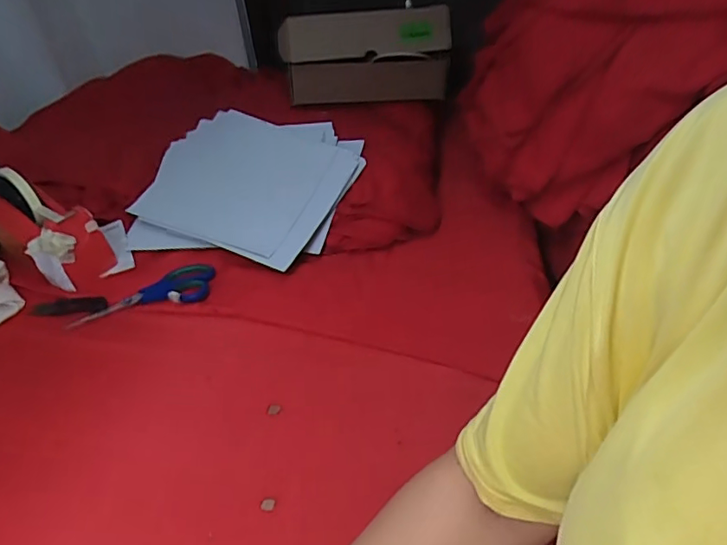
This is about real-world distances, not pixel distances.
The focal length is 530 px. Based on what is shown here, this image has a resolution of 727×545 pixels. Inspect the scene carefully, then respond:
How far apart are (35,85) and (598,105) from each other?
1.104 m

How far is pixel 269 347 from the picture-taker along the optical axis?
586 mm

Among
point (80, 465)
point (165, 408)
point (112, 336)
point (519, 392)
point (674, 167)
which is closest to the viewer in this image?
point (674, 167)

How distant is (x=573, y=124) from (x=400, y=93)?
360 mm

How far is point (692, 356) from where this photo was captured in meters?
0.199

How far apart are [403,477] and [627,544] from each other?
0.287 meters

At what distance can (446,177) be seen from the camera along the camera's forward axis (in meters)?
0.824

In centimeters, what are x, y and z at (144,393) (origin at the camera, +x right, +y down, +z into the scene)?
(-23.2, 12.8, 54.8)

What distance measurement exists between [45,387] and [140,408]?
0.360 feet

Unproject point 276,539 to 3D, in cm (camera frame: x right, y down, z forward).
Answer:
(-7.3, 22.2, 43.2)

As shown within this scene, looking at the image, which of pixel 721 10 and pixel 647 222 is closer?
pixel 647 222

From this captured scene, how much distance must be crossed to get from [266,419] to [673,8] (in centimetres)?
59.7

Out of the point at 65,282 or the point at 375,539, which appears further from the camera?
the point at 65,282

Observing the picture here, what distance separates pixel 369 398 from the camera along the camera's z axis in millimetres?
541

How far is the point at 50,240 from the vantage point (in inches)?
24.90

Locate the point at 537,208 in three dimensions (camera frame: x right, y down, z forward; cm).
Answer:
(22.7, -8.4, 70.6)

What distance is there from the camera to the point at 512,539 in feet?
1.083

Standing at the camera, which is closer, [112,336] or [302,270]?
[112,336]

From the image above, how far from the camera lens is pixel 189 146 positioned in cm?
88.2

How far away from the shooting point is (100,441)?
19.81 inches

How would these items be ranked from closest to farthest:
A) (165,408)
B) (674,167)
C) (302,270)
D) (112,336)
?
1. (674,167)
2. (165,408)
3. (112,336)
4. (302,270)

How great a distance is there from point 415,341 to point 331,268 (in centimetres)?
16.0

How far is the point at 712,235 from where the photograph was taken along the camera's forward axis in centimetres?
20.2
